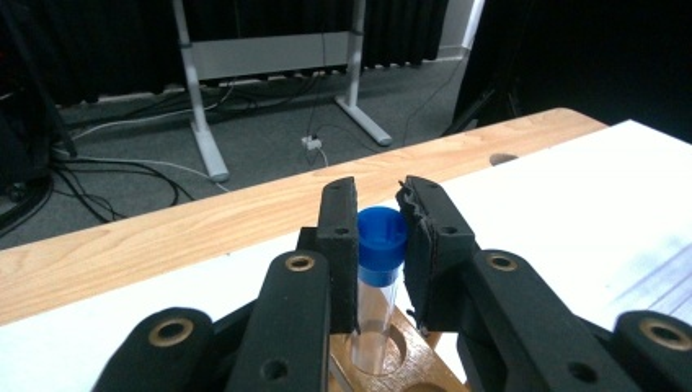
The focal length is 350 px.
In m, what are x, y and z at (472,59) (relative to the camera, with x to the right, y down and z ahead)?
(0.498, -0.530, 1.372)

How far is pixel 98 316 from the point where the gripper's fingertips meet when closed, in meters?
0.212

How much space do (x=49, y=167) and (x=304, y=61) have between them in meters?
1.078

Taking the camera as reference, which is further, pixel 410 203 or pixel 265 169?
pixel 265 169

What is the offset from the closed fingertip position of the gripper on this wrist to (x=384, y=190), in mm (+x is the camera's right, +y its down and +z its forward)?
(32, -13, 267)

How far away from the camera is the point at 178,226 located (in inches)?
12.41

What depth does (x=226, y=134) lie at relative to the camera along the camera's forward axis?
1587 millimetres

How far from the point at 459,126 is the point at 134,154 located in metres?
1.352

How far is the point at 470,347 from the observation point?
0.238 feet

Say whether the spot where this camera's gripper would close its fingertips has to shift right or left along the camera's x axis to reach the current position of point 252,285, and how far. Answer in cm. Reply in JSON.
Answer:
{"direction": "left", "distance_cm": 7.6}

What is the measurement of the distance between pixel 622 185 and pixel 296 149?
127.5 cm

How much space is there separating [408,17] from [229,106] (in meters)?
1.246

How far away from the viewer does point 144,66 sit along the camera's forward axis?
173.6cm

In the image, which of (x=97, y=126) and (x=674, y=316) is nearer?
(x=674, y=316)

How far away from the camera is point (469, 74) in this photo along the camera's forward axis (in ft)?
4.628

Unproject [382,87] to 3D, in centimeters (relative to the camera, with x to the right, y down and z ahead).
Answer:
(22.9, -65.0, 212.2)

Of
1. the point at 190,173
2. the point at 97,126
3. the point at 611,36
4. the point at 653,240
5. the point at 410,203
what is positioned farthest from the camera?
the point at 97,126

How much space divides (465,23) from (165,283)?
2826 mm

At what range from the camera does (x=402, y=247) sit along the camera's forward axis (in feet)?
0.299

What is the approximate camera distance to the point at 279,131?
64.79 inches

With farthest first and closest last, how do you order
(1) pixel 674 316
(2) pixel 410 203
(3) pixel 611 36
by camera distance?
(3) pixel 611 36, (1) pixel 674 316, (2) pixel 410 203

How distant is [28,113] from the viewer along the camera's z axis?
117.8cm

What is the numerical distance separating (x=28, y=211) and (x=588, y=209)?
150.2cm

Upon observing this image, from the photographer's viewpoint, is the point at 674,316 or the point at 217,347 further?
the point at 674,316

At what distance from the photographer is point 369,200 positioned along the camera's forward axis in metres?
0.364

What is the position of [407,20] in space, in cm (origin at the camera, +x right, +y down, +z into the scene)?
(38.9, -109.0, 218.9)

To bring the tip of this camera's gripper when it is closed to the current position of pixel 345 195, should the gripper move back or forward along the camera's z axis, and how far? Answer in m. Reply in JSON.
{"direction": "back", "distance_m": 0.018}
